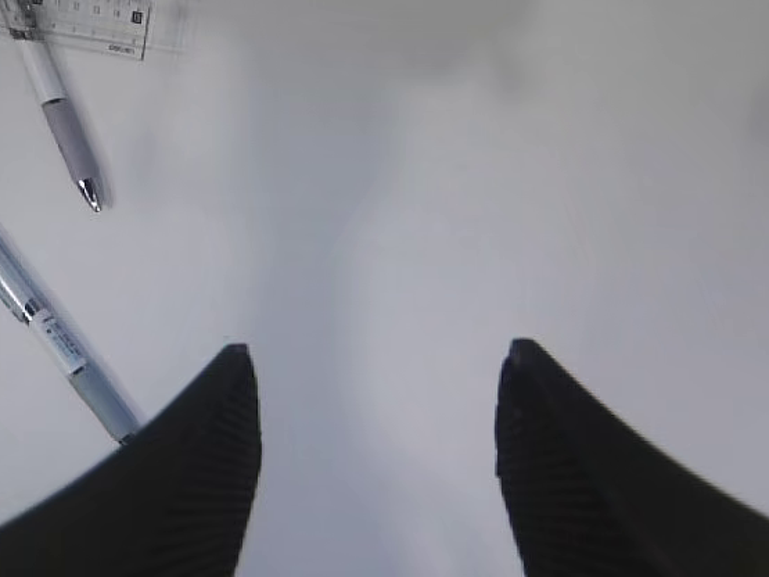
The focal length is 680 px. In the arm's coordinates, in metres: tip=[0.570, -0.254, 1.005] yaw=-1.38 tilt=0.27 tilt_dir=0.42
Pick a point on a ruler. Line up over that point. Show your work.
Ruler: at (111, 15)
Spot straight below the gripper: (393, 198)
Offset right in the picture ≈ -0.128 m
Offset up in the picture ≈ 0.085 m
Picture right, in the arm's axes = (cos(yaw), sin(yaw)) = (cos(-1.38), sin(-1.38)) = (0.190, -0.982)
Picture up, in the arm's axes = (-sin(yaw), cos(yaw)) = (0.982, 0.190)
Move = offset right · picture right + offset up · picture up = -0.128 · (0.190, -0.982) + 0.085 · (0.982, 0.190) = (0.059, 0.142) m
Target = tip + move = (0.570, -0.254) + (0.059, 0.142) = (0.629, -0.112) m
Distance to move = √(0.059² + 0.142²) = 0.154 m
Lined up already (within 0.02 m)? 0.154 ≥ 0.02, so no
